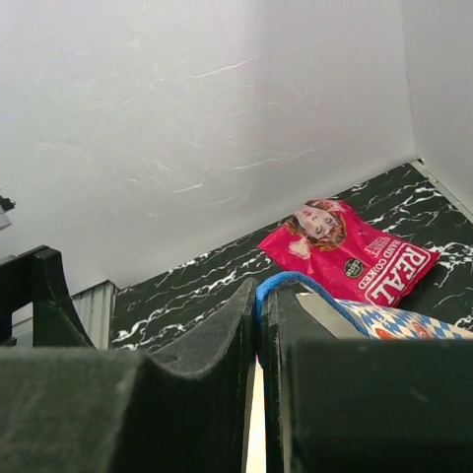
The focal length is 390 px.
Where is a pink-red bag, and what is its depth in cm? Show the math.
Position in the image: (358, 256)
Edges: (285, 220), (412, 288)
Size in the image = √((412 − 285)² + (288 − 220)²) = 144 px
Real size ≈ 22.9 cm
Distance from the camera = focal length × real size / size in the image = 390 × 22.9 / 144 = 62.0 cm
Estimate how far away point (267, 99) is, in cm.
68.9
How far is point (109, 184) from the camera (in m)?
0.716
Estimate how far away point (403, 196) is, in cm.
77.2
